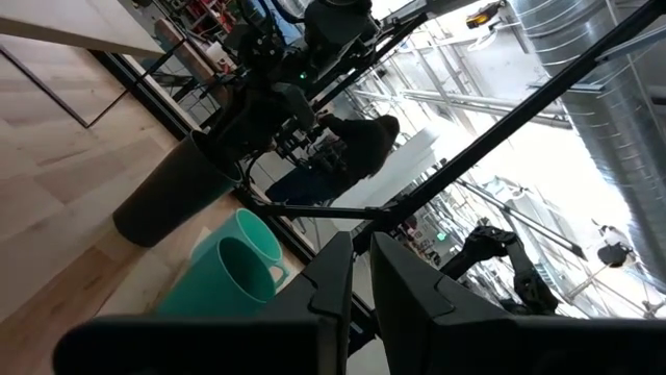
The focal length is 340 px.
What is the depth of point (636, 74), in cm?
217.3
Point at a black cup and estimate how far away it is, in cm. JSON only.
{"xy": [195, 176], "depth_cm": 35.6}
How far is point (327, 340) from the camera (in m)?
0.038
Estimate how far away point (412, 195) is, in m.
0.795
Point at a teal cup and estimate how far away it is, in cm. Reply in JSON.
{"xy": [225, 286], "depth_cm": 28.7}
